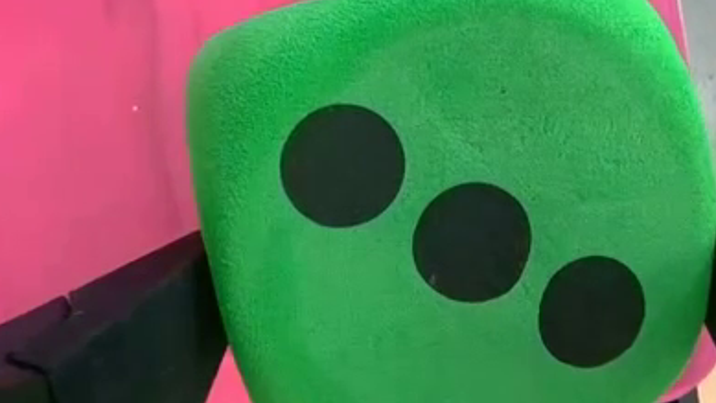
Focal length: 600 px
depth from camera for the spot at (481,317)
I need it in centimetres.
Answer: Maybe 8.9 centimetres.
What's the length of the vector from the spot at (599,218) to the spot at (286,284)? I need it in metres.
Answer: Roughly 0.046 metres in a straight line.
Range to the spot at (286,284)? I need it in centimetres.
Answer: About 8.8 centimetres from the camera.
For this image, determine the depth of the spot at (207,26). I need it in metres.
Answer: Estimated at 0.190 metres.
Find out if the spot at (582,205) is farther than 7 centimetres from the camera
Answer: Yes.
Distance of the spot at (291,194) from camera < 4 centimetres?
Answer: No.
